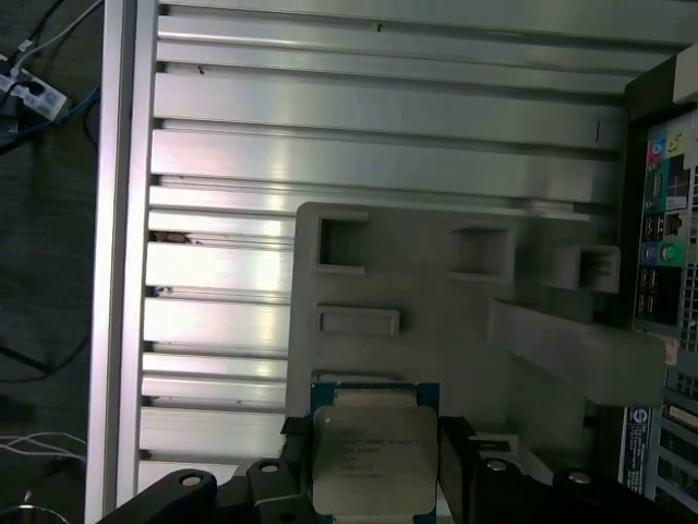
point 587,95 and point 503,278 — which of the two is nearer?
point 503,278

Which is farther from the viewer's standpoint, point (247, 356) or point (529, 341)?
point (247, 356)

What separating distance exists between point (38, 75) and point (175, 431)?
3.899ft

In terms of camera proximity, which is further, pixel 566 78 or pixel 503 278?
pixel 566 78

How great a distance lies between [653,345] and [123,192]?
323 millimetres

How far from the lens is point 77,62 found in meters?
1.089

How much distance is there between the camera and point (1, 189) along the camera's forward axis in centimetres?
109.4

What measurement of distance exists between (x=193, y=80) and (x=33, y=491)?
1.280 meters

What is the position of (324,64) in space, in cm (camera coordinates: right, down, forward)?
(-1.7, -14.3, 30.5)

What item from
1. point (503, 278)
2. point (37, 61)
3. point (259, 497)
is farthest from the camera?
point (37, 61)

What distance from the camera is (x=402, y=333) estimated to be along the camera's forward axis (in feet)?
1.006

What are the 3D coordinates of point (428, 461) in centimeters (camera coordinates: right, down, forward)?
(2.6, 6.4, 14.2)

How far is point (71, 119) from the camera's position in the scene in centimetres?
108.7

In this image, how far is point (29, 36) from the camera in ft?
3.551

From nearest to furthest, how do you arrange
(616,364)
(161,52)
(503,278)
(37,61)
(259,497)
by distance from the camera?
1. (259,497)
2. (616,364)
3. (503,278)
4. (161,52)
5. (37,61)

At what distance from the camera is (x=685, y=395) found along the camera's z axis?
0.873 ft

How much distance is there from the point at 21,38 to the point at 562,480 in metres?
1.459

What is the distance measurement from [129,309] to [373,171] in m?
0.200

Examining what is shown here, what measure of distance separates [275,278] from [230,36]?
0.174 m

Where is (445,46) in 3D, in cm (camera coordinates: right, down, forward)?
(6.9, -15.8, 30.7)

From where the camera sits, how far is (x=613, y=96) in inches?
12.26

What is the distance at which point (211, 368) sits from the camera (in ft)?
1.019

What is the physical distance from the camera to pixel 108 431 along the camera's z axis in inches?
12.15
